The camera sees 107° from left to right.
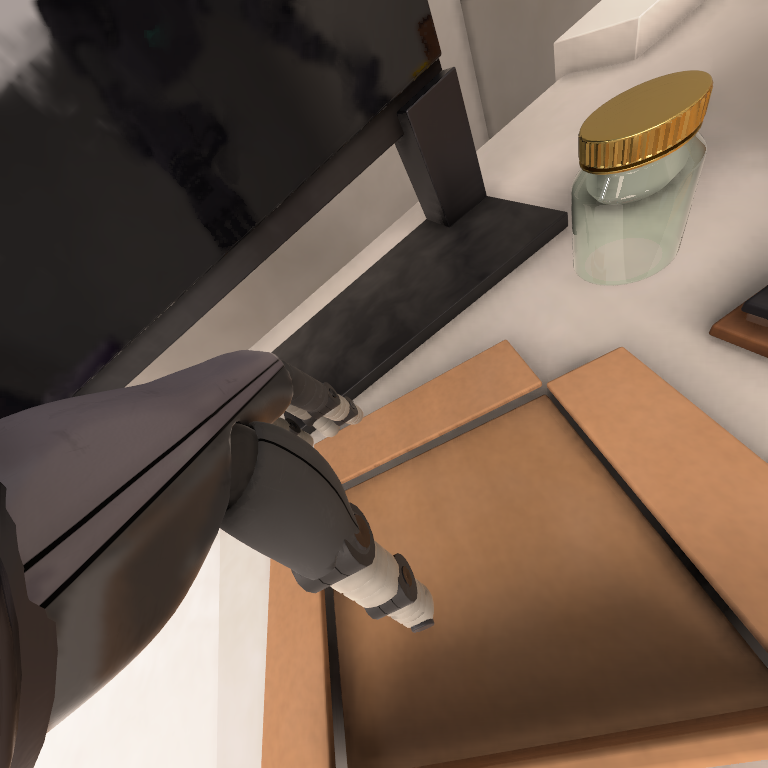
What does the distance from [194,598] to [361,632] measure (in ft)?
0.709

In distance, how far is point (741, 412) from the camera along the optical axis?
0.498 feet

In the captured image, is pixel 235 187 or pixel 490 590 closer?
pixel 490 590

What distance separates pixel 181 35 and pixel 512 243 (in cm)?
31.0

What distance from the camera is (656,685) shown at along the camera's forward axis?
11.8 centimetres

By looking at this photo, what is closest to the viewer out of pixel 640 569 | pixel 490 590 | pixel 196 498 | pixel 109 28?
pixel 196 498

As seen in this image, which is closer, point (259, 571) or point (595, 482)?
point (595, 482)

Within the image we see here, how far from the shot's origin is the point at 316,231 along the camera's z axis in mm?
1138

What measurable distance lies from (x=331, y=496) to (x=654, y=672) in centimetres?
16.3

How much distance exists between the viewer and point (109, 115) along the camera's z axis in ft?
0.708

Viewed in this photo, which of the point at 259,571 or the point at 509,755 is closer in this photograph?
the point at 509,755

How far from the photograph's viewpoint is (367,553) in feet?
0.300

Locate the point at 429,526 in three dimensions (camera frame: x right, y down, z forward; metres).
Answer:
(0.031, 0.098, 0.196)

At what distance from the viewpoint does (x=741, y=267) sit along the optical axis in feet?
0.613

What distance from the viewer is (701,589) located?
125mm

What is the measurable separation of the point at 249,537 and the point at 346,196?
1295 millimetres

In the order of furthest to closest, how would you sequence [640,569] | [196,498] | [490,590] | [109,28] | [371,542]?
[109,28] → [490,590] → [640,569] → [371,542] → [196,498]

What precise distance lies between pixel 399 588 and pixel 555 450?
5.29 inches

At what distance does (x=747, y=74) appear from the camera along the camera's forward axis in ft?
0.873

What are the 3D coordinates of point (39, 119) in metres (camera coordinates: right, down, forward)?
(-0.249, -0.191, 0.205)

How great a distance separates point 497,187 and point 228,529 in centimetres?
47.0

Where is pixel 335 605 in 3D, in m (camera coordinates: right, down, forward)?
(-0.034, 0.156, 0.200)

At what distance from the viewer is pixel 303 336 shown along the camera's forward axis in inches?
15.94
